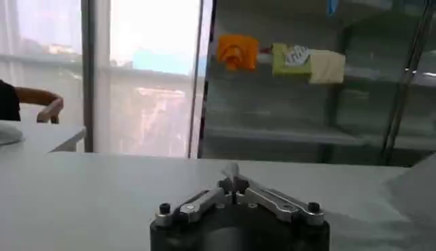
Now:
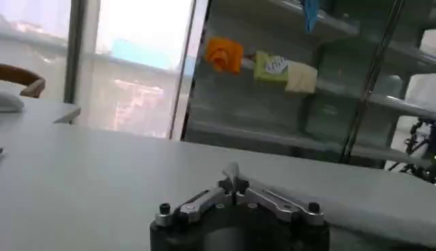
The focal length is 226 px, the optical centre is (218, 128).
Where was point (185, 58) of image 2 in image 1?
[198, 59]
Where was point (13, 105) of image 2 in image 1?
[10, 137]
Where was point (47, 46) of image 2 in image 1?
[63, 65]
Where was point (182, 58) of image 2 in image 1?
[195, 60]
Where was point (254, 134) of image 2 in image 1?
[278, 134]
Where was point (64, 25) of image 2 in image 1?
[79, 41]
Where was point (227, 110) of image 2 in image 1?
[248, 110]
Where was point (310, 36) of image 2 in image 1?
[333, 19]
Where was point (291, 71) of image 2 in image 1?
[315, 61]
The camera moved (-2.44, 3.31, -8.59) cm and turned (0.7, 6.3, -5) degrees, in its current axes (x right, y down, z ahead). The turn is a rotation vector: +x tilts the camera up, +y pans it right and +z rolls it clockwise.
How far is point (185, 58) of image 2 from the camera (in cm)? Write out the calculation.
Match in image 1: (198, 59)
Lens distortion: small
Without the rotation = (198, 59) rotated by (-0.7, -6.3, 5) degrees = (179, 58)
Disparity in x = 179 - 185 = -6 px, too small to triangulate
Estimated depth ≈ 151.0 cm
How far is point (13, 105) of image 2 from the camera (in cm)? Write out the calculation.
Match in image 1: (10, 137)
Lens distortion: small
Without the rotation = (10, 137) rotated by (-0.7, -6.3, 5) degrees = (-41, 119)
Disparity in x = -41 - 13 = -54 px
Pixels from centre = -41 - 218 = -259 px
Depth = (focal length · move right - pixels from centre · move ahead) / disparity = (226 · (-2.44) - (-259) · (-8.59)) / (-54) = (-551.44 - 2224.81) / (-54) = -2776.25 / (-54) = 51.4 cm
